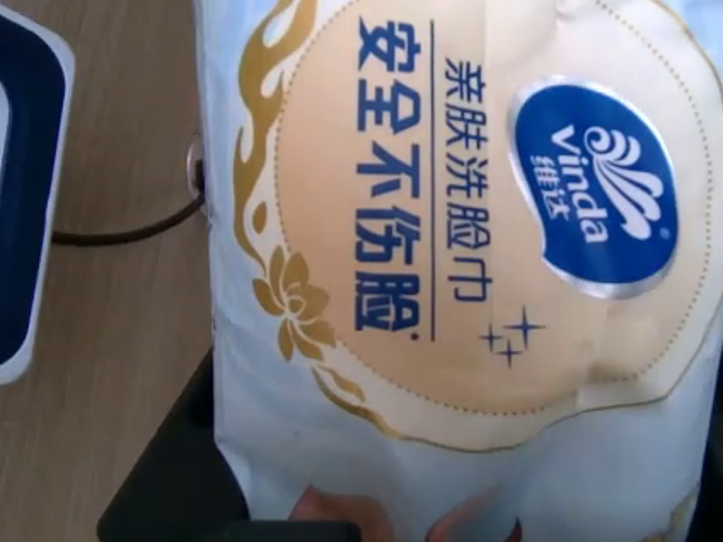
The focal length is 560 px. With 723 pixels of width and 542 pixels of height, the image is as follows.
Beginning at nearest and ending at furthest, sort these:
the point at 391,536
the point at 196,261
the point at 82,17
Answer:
the point at 391,536, the point at 82,17, the point at 196,261

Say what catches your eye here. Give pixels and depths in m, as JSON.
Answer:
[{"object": "worktop", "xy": [113, 113], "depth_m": 0.242}]

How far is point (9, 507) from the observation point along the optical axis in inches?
8.37

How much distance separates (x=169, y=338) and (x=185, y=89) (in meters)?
0.125

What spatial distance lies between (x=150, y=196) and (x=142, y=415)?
10.5 cm

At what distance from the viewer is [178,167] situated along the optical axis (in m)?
0.280

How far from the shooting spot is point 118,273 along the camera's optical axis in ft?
0.824

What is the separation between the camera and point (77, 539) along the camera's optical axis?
9.47 inches

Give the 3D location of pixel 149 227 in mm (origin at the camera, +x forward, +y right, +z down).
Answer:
(261, -98, -20)

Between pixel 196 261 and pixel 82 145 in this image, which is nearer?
pixel 82 145

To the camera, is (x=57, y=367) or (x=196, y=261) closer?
(x=57, y=367)

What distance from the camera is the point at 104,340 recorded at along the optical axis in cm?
24.6

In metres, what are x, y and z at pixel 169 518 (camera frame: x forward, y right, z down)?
(0.069, -0.024, 0.031)

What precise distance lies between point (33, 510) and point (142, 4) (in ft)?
0.717

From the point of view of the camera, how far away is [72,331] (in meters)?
0.231

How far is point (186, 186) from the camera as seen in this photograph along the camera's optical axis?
0.285 m

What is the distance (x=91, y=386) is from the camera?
0.242m

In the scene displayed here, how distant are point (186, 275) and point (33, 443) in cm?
10.4
